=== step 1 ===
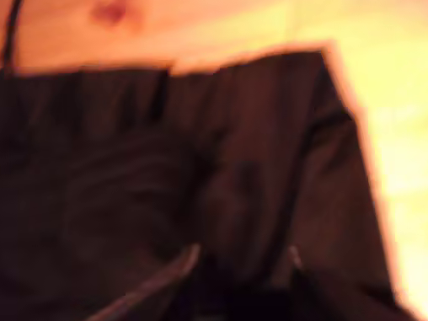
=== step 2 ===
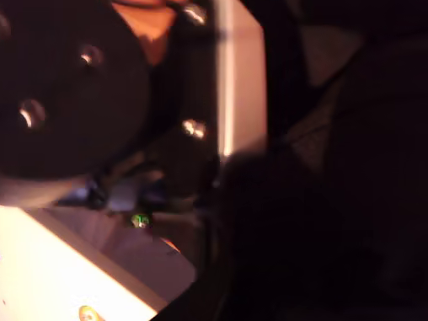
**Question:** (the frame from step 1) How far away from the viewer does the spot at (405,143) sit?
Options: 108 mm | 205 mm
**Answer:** 205 mm

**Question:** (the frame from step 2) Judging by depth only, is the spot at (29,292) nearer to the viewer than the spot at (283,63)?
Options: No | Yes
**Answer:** No

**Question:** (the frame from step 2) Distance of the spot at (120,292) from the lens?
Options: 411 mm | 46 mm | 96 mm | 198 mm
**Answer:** 411 mm

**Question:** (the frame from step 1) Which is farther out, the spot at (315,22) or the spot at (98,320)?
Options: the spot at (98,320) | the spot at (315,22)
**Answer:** the spot at (315,22)

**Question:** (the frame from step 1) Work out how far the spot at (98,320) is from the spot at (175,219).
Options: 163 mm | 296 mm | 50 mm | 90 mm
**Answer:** 163 mm

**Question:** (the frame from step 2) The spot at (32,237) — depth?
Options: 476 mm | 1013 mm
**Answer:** 476 mm

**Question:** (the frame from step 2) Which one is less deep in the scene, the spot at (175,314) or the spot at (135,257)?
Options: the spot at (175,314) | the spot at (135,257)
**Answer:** the spot at (175,314)

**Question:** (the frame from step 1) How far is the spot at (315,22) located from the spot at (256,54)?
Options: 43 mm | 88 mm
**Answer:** 43 mm

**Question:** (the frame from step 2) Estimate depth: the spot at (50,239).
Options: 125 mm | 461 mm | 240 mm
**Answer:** 461 mm

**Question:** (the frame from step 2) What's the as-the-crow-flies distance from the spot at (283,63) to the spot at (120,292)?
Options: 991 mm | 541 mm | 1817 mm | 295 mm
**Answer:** 295 mm

